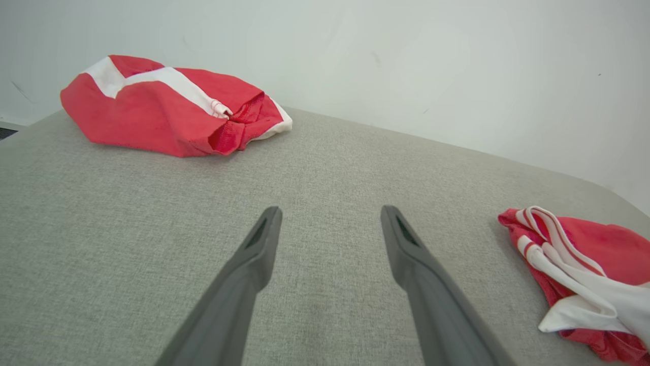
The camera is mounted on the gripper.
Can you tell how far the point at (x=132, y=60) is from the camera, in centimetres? 30.9 cm
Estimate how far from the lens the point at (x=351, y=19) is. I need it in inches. 20.1 in
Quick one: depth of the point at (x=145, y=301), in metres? 0.138 m
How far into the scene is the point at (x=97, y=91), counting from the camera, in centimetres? 26.3 cm
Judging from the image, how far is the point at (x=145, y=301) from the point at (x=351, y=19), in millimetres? 565 mm
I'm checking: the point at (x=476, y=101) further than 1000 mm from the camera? No
